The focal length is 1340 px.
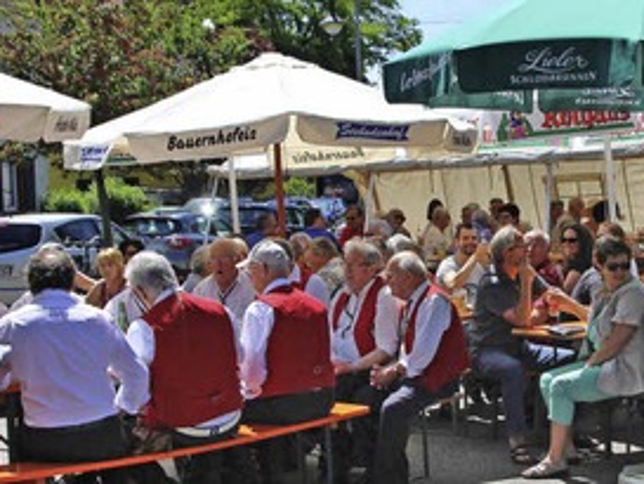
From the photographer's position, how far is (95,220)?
2061cm

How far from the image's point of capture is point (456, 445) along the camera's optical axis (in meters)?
8.40

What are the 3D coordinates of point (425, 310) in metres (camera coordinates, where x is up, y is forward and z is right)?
(-0.37, 7.19, 0.56)

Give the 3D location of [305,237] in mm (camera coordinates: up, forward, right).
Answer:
(34, 9727, -117)

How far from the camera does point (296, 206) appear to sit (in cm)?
2807

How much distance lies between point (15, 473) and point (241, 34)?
1009 inches

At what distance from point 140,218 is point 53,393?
1743cm

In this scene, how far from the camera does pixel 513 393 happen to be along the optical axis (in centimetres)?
774

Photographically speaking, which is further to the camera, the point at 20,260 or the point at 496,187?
the point at 496,187

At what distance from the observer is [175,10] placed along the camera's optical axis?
89.9 feet

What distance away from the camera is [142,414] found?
625cm

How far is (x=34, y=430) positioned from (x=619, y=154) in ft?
50.7

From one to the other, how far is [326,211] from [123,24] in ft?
31.2

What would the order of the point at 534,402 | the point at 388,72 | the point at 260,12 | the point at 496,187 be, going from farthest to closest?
the point at 260,12 > the point at 496,187 > the point at 534,402 > the point at 388,72

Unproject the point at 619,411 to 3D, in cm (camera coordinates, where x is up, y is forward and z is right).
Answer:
(-117, 904, 204)

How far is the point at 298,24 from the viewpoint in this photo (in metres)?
45.4

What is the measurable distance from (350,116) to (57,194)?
27854 millimetres

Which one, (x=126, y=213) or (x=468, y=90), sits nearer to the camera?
(x=468, y=90)

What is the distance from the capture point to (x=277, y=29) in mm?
43937

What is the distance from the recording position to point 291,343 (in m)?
6.52

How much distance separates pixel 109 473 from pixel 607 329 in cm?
270

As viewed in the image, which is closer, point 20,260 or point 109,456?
point 109,456

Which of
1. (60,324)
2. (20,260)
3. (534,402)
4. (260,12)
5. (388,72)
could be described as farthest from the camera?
(260,12)
